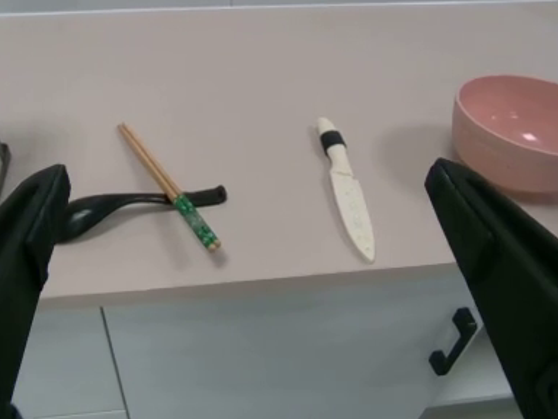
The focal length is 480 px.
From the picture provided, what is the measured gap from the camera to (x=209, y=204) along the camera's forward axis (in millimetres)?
443

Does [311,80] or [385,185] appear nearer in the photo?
[385,185]

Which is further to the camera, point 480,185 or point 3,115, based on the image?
point 3,115

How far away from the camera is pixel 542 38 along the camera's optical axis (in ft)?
2.732

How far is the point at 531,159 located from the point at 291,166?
0.212 metres

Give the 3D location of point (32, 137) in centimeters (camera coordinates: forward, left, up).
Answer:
(49.6, 27.2, 8.0)

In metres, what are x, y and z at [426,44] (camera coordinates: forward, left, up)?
(0.775, -0.226, 0.257)

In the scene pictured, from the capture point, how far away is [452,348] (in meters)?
0.559

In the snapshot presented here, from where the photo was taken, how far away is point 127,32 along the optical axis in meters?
0.729

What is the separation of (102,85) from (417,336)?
1.580ft

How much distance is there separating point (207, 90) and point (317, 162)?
0.630 ft

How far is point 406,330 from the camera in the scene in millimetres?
513

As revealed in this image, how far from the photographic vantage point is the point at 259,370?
510mm

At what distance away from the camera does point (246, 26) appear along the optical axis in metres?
0.775

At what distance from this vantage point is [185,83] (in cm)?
61.5

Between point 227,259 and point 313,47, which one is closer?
point 227,259

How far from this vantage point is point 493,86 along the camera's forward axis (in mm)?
539

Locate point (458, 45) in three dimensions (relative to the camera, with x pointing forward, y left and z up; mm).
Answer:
(779, -275, 255)

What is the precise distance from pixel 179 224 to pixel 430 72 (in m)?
0.461

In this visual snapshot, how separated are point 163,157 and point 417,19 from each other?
58.0 cm

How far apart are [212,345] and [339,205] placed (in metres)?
0.180

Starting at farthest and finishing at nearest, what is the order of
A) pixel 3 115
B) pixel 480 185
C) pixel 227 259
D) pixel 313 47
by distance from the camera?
pixel 313 47, pixel 3 115, pixel 227 259, pixel 480 185

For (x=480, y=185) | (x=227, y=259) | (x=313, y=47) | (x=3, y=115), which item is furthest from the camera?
(x=313, y=47)
